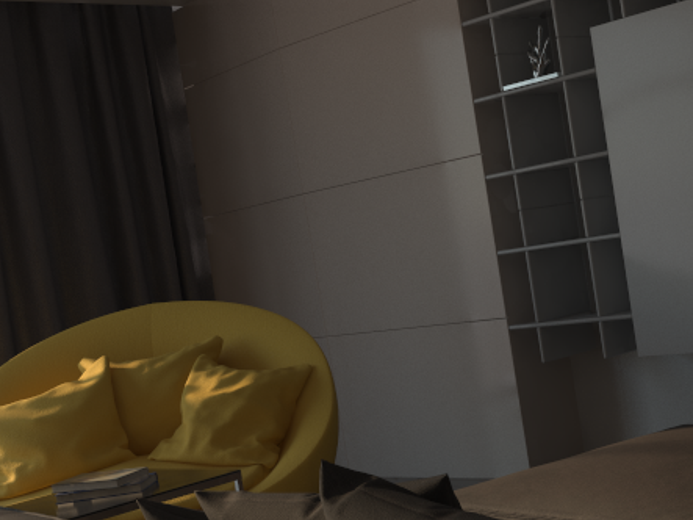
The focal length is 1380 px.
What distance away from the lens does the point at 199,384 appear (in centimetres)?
496

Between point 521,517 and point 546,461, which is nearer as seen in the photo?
point 521,517

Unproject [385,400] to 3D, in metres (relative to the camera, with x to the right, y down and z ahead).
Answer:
(0.18, 0.66, 6.43)

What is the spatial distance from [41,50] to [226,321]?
2248 millimetres

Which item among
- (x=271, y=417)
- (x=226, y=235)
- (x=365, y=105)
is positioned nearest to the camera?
(x=271, y=417)

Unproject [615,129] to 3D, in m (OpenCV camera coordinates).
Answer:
(1.03, -0.50, 5.32)

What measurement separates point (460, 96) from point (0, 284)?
2362 millimetres

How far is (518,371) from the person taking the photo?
5.84 meters

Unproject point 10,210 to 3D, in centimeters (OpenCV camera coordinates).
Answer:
(-162, -23, 670)

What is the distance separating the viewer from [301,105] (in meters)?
6.61

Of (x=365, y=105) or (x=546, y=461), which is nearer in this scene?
(x=546, y=461)

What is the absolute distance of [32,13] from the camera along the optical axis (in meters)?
6.90

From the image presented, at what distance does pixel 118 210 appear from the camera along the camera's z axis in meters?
7.13

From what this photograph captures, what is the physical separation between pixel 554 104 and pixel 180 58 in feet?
7.94

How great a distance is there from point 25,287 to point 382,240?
1778mm

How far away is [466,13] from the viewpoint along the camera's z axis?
586 centimetres

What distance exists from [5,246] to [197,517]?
182 inches

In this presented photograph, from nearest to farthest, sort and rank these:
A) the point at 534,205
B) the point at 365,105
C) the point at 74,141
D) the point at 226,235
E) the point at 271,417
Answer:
the point at 271,417
the point at 534,205
the point at 365,105
the point at 74,141
the point at 226,235

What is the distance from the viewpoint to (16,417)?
4922 millimetres

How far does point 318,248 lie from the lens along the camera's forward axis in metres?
6.65

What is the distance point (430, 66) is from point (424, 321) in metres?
1.12

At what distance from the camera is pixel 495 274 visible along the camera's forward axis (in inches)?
230

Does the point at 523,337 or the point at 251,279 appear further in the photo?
the point at 251,279
